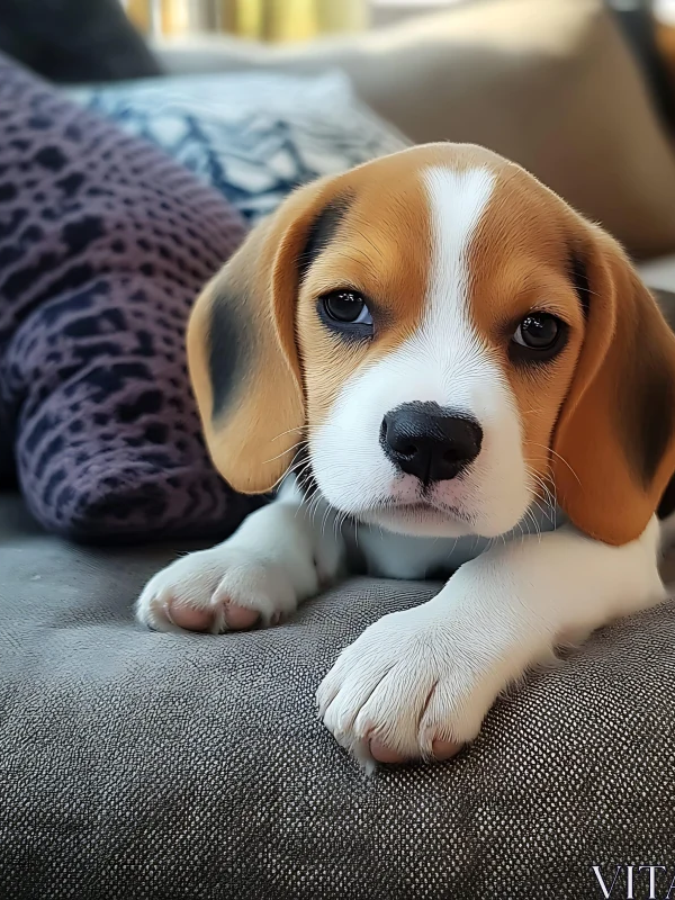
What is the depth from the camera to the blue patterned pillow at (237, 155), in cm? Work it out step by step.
Edge pixels: (65, 89), (405, 145)
Actual size parallel to the image plane ≈ 15.1 cm
Apparent size = √((405 − 65)² + (145 − 89)²) = 345 px
Focal length ≈ 1310 px
Depth = focal length × actual size / apparent size = 1310 × 15.1 / 345 = 57.3 cm
